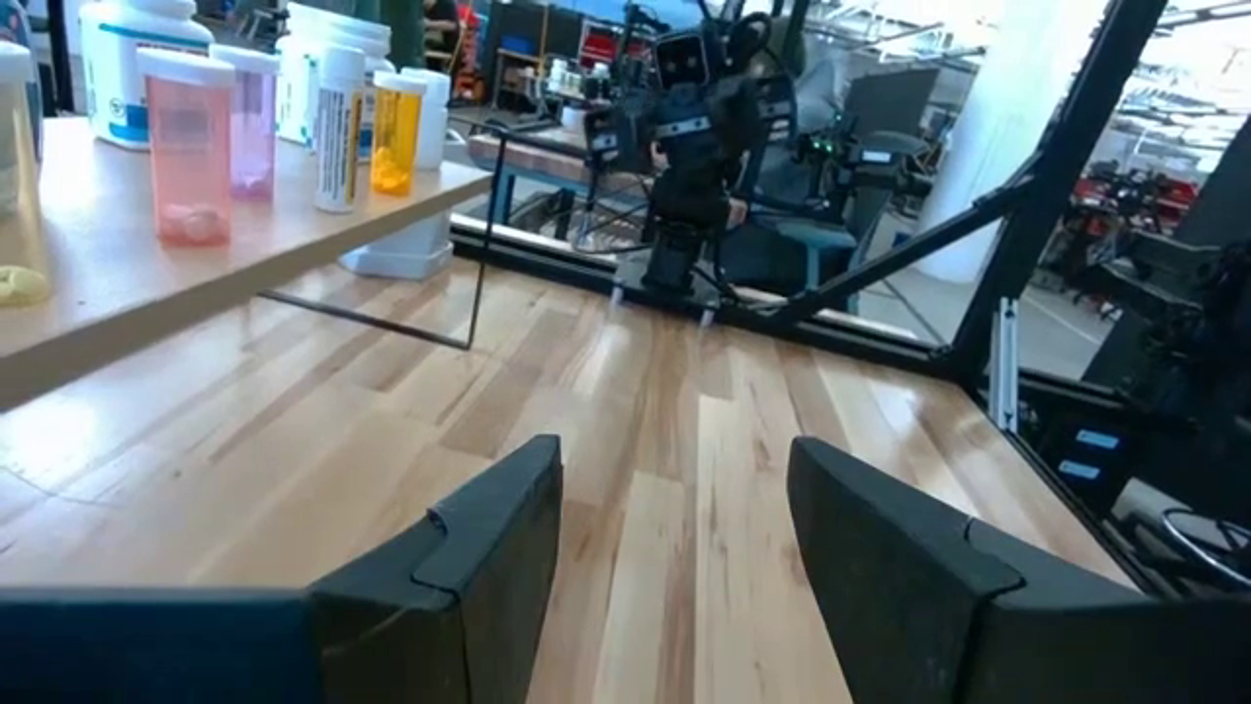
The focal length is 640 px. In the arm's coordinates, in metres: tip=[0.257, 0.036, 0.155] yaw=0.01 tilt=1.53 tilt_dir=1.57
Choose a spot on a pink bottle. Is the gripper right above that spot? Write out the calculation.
Pink bottle: at (188, 79)
Where the gripper would land: below the image
Gap right in the image ≈ -0.163 m
Gap up in the image ≈ 0.127 m
Image right, in the arm's axes = (cos(yaw), sin(yaw)) = (cos(0.01), sin(0.01)) = (1.000, 0.010)
Image up, in the arm's axes = (-sin(yaw), cos(yaw)) = (-0.010, 1.000)
Move = gap right * image right + gap up * image up = -0.163 * (1.000, 0.010) + 0.127 * (-0.010, 1.000) = (-0.164, 0.125) m
New position = tip + move = (0.257, 0.036) + (-0.164, 0.125) = (0.093, 0.161) m
Length of the move = sqrt((-0.164)^2 + 0.125^2) = 0.206 m
Lined up (within 0.02 m)? 0.206 >= 0.02, so no
